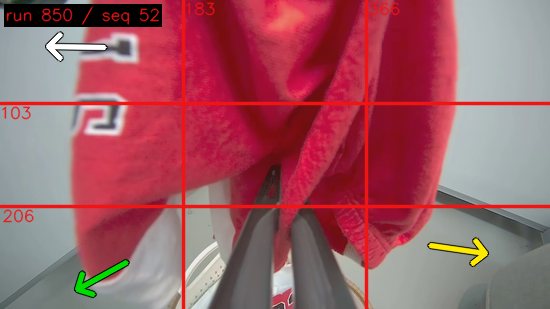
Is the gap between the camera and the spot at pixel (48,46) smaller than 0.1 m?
no
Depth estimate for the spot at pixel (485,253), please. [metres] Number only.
0.504
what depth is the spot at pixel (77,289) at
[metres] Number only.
0.453
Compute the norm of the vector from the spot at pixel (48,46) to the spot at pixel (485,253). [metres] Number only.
1.021
